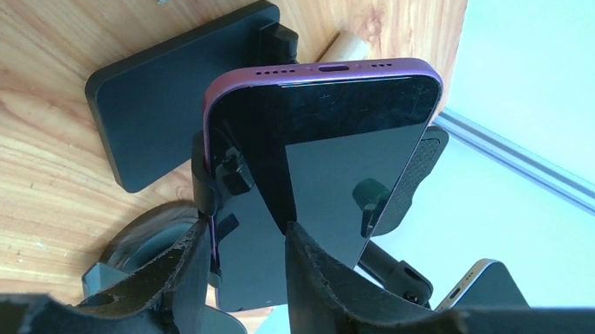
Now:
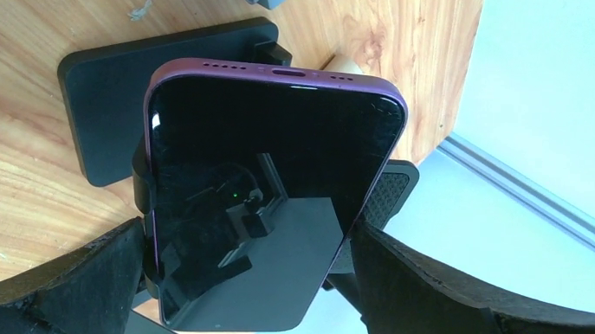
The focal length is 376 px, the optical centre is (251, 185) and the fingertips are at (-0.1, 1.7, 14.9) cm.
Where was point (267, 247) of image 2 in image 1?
[308, 226]
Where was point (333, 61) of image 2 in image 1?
[338, 38]
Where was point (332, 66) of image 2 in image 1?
[338, 44]
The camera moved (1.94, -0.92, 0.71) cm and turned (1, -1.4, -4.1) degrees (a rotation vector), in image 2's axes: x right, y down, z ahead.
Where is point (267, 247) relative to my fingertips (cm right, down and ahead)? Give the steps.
Match in image 1: (308, 226)
Lens distortion: small
Corrected for the turn = (308, 226) rotated by (-1, 1.4, 4.1) degrees = (314, 237)
Parallax in x = 314 − 267 = 47 px
Pixels from centre = 314 − 251 = 63 px
Depth = (focal length × move right − pixels from centre × move ahead) / parallax = (376 × 1.94 − 63 × 0.71) / 47 = (729.44 − 44.73) / 47 = 684.71 / 47 = 14.6 cm
Right of the camera = (x − centre x) × depth / focal length = (267 − 251) × 14.6 / 376 = 0.6 cm
Down from the camera = (y − centre y) × depth / focal length = (247 − 185) × 14.6 / 376 = 2.4 cm
Offset = (right, down, depth) − fingertips = (0.6, 2.4, 14.6) − (-0.1, 1.7, 14.9) = (0.7, 0.7, -0.3) cm
If I closed now, would that point be between the fingertips? yes
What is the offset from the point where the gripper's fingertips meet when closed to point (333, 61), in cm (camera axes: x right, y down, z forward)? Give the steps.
Match in image 1: (338, 38)
Lens distortion: small
Corrected for the turn = (338, 38) rotated by (-1, 1.4, 4.1) degrees = (357, 52)
Parallax in x = 357 − 333 = 24 px
Pixels from centre = 357 − 251 = 106 px
Depth = (focal length × move right − pixels from centre × move ahead) / parallax = (376 × 1.94 − 106 × 0.71) / 24 = (729.44 − 75.26) / 24 = 654.18 / 24 = 27.3 cm
Right of the camera = (x − centre x) × depth / focal length = (333 − 251) × 27.3 / 376 = 6.0 cm
Down from the camera = (y − centre y) × depth / focal length = (61 − 185) × 27.3 / 376 = -9.0 cm
Offset = (right, down, depth) − fingertips = (6.0, -9.0, 27.3) − (-0.1, 1.7, 14.9) = (6.1, -10.7, 12.4) cm
If I closed now, would that point be between the fingertips? no
